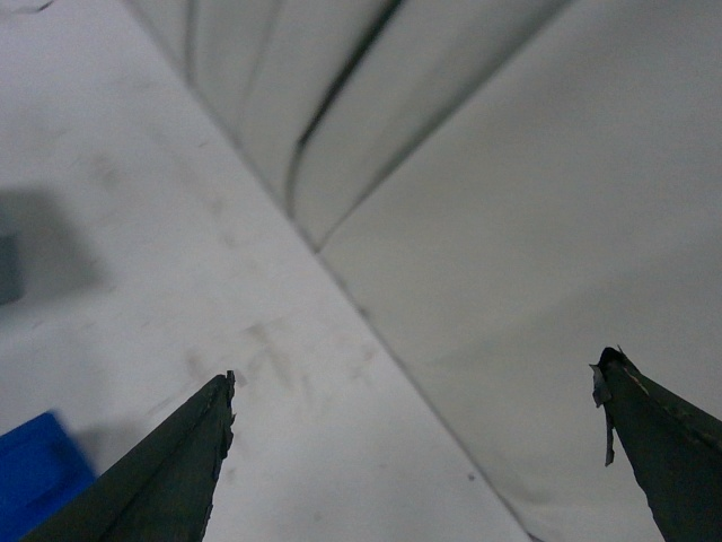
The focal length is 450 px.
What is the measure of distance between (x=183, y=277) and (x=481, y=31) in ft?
0.90

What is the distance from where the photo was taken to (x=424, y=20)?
0.801 ft

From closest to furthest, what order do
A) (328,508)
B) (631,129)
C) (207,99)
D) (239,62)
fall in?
(631,129)
(328,508)
(239,62)
(207,99)

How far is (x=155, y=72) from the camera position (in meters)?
0.45

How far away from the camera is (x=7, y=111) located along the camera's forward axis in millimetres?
347

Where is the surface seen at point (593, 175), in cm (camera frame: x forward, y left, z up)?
(22.7, -11.8, 5.1)

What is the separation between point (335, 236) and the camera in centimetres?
39.5

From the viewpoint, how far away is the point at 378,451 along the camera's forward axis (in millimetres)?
379

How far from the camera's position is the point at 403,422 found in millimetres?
406

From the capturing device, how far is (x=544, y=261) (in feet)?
0.88

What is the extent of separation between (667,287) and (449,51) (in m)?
0.17

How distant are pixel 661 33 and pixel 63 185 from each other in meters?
0.39

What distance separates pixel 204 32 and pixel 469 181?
27.8cm

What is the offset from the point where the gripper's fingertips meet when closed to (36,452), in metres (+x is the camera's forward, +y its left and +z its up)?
(0.091, 0.148, -0.053)

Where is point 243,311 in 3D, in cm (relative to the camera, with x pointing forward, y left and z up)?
(37.4, 9.9, -2.9)

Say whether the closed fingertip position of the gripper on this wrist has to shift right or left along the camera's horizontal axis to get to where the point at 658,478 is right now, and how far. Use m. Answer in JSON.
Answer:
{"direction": "right", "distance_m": 0.048}

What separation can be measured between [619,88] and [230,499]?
32.9 cm

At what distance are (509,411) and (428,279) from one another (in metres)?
0.12

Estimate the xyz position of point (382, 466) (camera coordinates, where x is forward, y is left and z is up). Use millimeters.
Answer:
(374, -18, -159)

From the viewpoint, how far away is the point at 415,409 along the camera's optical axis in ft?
1.38

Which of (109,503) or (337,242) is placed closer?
(109,503)

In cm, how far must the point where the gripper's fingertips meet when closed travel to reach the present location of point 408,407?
33.4

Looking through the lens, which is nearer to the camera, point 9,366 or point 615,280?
point 615,280

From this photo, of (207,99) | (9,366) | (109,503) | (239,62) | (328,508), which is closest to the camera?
(109,503)

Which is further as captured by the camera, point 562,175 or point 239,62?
point 239,62

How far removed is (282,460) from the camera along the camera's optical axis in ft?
1.09

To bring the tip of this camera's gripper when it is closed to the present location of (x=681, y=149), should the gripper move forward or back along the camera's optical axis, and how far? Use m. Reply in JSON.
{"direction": "forward", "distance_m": 0.099}
